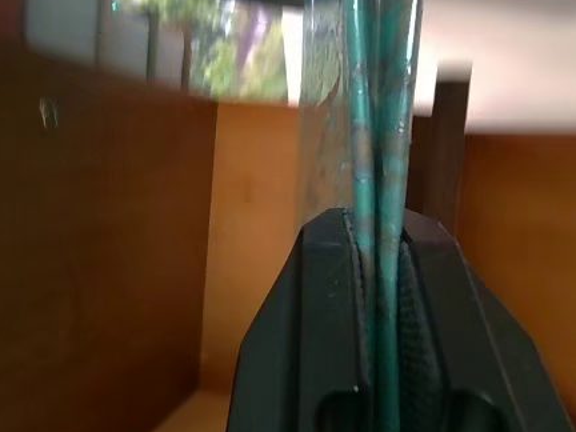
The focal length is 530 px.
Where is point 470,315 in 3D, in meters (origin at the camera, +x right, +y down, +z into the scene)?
(0.023, 0.013, 0.066)

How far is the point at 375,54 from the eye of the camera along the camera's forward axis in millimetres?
77

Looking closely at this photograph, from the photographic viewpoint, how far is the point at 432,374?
0.206 feet

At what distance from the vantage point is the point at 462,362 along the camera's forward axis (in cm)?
6.2

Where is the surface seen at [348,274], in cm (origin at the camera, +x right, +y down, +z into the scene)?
(0.8, 0.8, 7.1)

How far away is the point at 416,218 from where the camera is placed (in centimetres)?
8.2

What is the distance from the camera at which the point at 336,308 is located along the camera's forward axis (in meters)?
0.067

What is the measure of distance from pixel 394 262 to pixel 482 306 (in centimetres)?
1.3

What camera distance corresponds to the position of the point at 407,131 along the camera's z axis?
7.6 cm

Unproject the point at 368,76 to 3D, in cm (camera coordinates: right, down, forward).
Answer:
(1.2, -2.1, 7.7)

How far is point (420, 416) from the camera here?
6.6 centimetres

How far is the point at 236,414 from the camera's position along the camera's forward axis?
0.063 meters

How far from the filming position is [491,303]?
69mm
